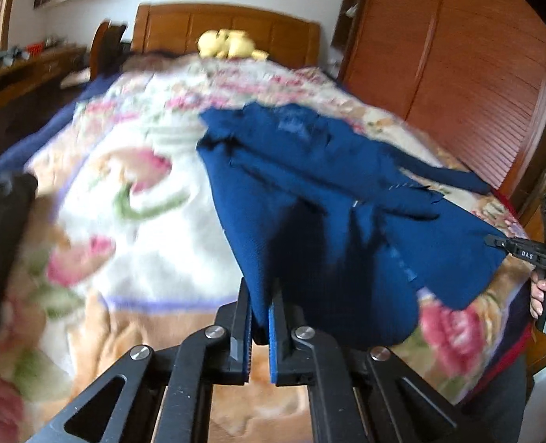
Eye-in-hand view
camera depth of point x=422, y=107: 950 millimetres
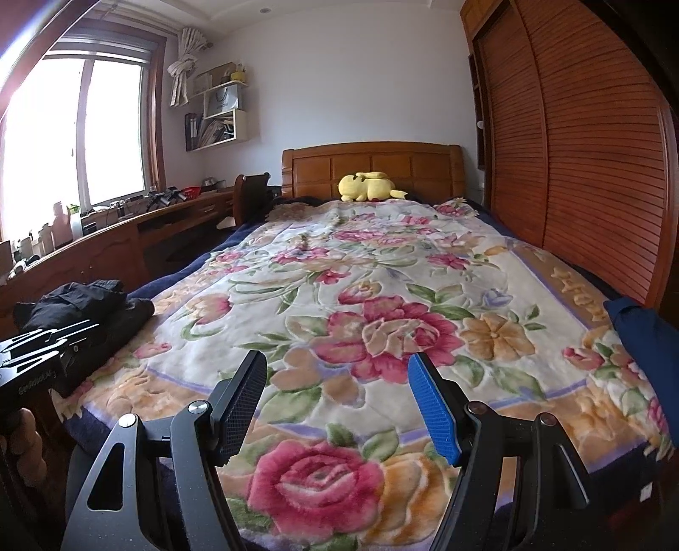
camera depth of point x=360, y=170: 1822 millimetres
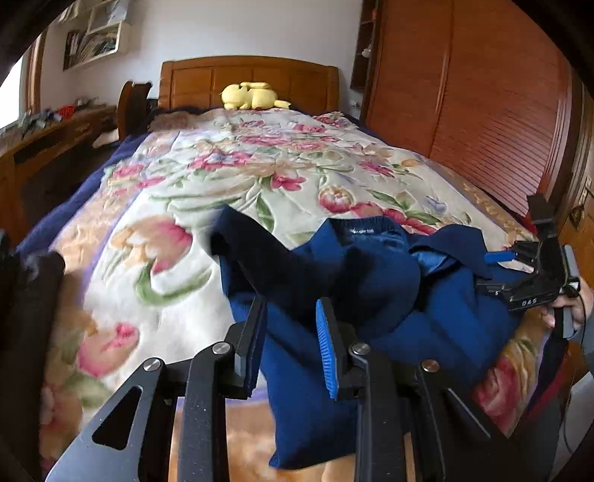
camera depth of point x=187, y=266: 289 millimetres
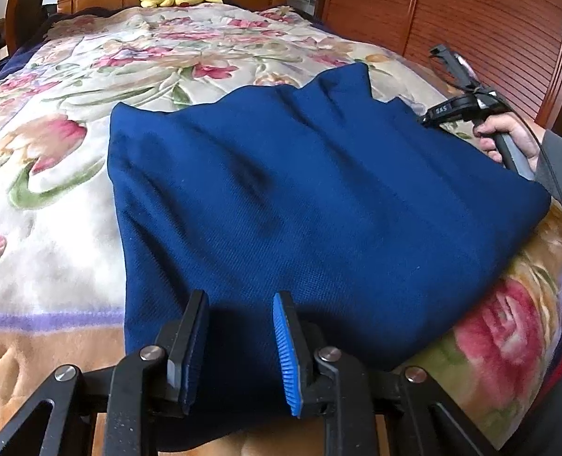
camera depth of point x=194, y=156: 203 millimetres
